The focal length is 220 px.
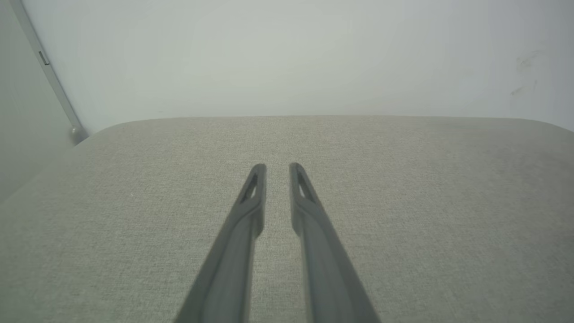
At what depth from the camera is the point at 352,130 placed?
413 mm

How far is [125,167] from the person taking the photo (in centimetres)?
31.6

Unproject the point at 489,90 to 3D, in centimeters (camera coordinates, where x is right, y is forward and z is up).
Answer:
(63.7, 66.5, 19.7)

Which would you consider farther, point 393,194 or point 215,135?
point 215,135

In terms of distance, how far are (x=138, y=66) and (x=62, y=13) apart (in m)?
0.216

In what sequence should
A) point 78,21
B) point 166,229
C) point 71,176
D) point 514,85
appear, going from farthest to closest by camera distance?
point 514,85 > point 78,21 > point 71,176 > point 166,229

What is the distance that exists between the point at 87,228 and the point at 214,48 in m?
0.519

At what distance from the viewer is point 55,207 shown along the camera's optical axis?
0.829 ft

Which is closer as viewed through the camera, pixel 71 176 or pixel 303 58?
pixel 71 176

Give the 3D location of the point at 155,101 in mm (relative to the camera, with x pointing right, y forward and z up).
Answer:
(-402, 679, 164)

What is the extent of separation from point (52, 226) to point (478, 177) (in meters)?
0.526

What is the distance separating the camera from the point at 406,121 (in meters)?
0.459

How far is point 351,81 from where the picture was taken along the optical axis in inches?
25.52

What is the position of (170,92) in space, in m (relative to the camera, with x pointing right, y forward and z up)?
(-0.348, 0.662, 0.187)

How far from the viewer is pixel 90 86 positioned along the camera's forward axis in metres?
0.648

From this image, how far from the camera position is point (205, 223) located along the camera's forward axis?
232mm

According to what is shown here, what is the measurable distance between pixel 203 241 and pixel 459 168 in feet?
1.152

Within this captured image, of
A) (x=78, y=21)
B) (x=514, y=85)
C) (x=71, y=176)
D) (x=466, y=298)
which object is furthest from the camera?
(x=514, y=85)

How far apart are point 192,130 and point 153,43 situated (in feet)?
1.151

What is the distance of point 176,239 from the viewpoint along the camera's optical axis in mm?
216

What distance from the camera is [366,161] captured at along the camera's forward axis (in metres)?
0.324

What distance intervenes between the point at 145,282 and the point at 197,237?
0.177 ft

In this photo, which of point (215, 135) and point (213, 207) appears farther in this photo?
point (215, 135)
